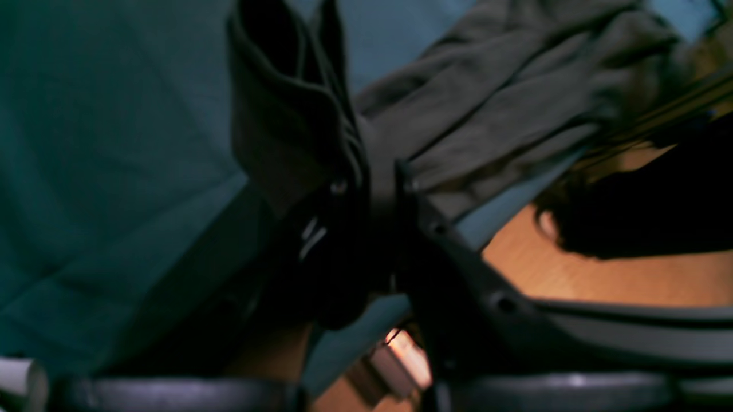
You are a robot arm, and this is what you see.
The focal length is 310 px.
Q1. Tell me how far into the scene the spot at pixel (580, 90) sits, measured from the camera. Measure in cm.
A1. 31.8

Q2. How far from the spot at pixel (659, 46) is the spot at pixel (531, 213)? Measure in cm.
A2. 90.4

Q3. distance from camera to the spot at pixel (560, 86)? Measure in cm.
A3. 31.2

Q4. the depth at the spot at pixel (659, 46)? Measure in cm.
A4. 33.6

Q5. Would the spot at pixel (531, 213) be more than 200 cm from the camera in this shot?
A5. No.

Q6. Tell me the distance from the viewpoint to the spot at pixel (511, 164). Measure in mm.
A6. 286

